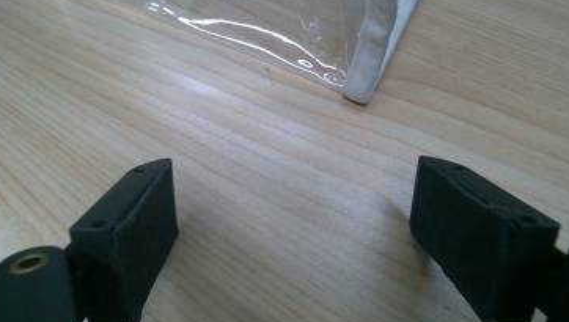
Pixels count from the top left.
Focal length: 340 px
Estimate how far pixel (299,151) lies from pixel (321,233) in the physical scene. (Unit: centimetres) Round it. Answer in JSON. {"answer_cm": 3}
Length of the straight line joining pixel (472,291) and pixel (21,146) in centimetres? Round it. Answer in JSON. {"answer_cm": 14}
Seen from the camera, which is farther off, pixel (513,154) or pixel (472,291)? Answer in JSON. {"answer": "pixel (513,154)"}
When you look at this picture and think about how far things are from the camera, which would you say is nearer, pixel (216,85) or pixel (321,233)? Answer in JSON. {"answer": "pixel (321,233)"}
At what distance from the camera does pixel (362,120) appear in centimetres? Round it. Answer in JSON. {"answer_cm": 13}
